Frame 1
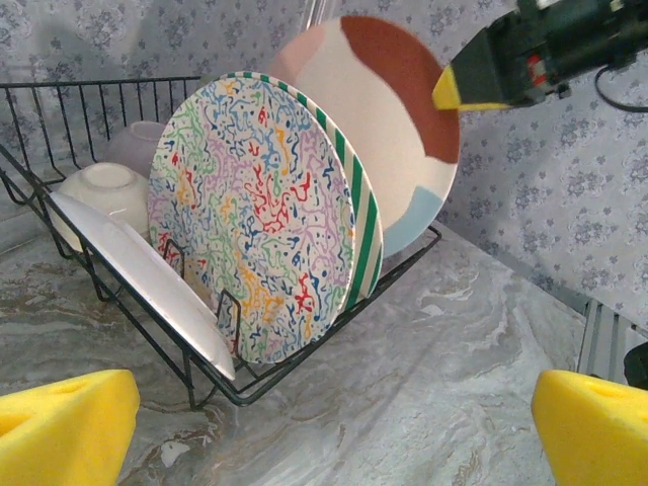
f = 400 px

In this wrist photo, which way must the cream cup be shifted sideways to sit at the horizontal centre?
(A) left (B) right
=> B
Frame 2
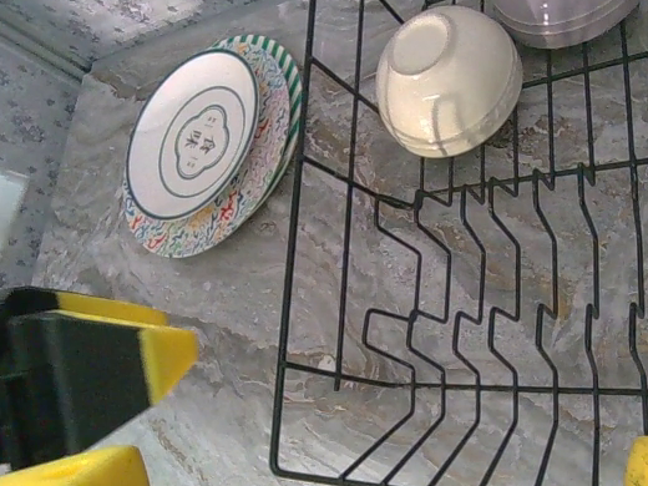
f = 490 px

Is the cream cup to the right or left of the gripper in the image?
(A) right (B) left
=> A
